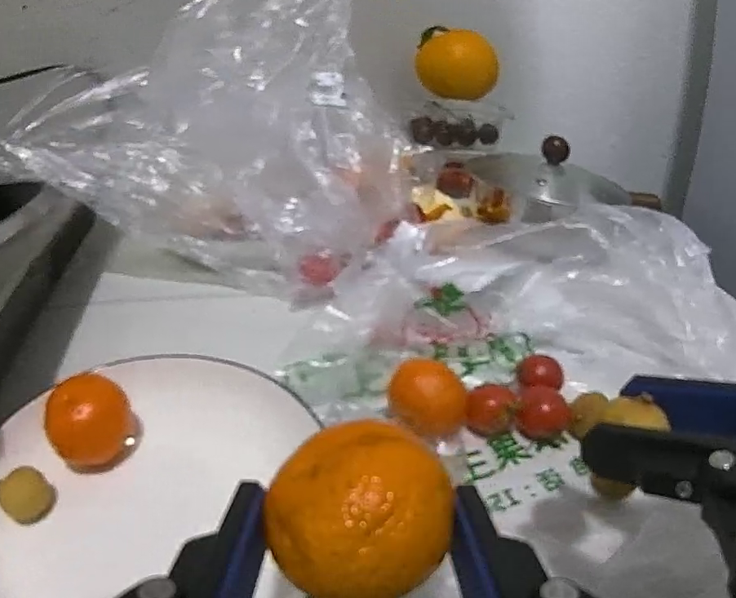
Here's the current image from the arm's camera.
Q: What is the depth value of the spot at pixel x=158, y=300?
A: 36.2 centimeters
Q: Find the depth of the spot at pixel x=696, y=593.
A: 15.9 centimeters
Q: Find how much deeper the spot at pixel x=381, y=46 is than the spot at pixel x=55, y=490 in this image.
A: 41.5 centimeters
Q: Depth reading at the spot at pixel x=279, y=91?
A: 33.2 centimeters
